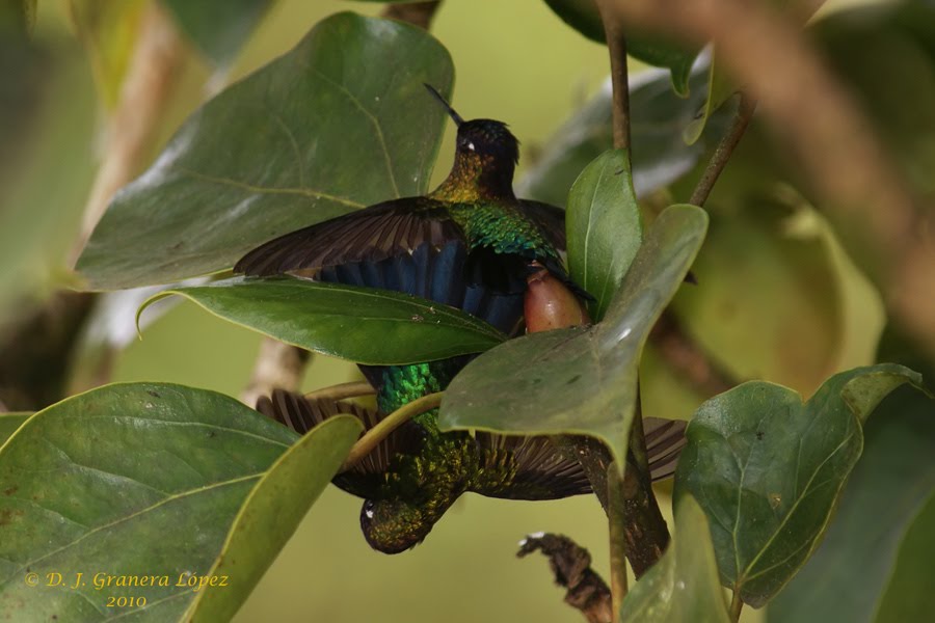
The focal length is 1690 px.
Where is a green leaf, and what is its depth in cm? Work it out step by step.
Location: (281, 154)
Endpoints: (84, 275), (446, 54)
Size in pixels = √((446 - 84)² + (275 - 54)²) = 424 px
True size ≈ 10.7 cm
Depth = focal length × true size / size in pixels = 1690 × 10.7 / 424 = 42.6 cm
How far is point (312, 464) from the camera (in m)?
0.307
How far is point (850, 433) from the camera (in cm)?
32.8
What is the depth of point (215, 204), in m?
0.421
